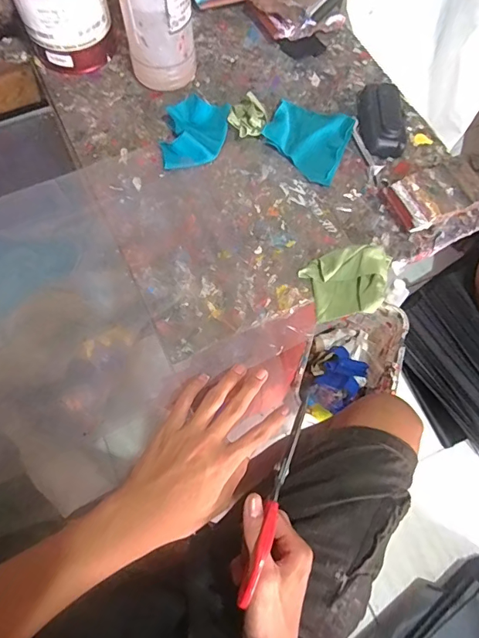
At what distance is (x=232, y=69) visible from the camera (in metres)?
0.596

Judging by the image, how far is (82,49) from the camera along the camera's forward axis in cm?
55.5

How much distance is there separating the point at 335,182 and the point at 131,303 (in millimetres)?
286

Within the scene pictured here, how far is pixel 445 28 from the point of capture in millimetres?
777

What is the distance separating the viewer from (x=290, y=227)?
20.07 inches

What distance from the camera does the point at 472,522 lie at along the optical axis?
0.977m

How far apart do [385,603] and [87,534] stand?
2.699 feet

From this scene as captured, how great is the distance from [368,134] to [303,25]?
183mm

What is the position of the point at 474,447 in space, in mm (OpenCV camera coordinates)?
(548, 300, 1014)

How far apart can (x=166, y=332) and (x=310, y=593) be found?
30.6cm

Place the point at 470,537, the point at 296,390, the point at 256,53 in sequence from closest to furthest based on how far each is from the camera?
the point at 256,53 < the point at 296,390 < the point at 470,537

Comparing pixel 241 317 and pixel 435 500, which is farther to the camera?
pixel 435 500

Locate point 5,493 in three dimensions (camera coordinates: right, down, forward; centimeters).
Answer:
(-21.6, 16.1, 40.1)

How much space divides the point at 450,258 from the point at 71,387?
1011 mm

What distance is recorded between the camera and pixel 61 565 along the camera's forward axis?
13.40 inches

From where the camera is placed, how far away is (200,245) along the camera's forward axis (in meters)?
0.496

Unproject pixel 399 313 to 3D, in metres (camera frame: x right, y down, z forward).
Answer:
(0.336, -0.011, 0.914)

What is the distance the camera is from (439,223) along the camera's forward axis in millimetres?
512

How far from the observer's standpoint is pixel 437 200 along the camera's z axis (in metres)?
0.499

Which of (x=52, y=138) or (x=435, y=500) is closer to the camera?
(x=52, y=138)

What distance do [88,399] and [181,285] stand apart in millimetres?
559

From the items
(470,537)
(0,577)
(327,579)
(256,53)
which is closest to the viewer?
(0,577)
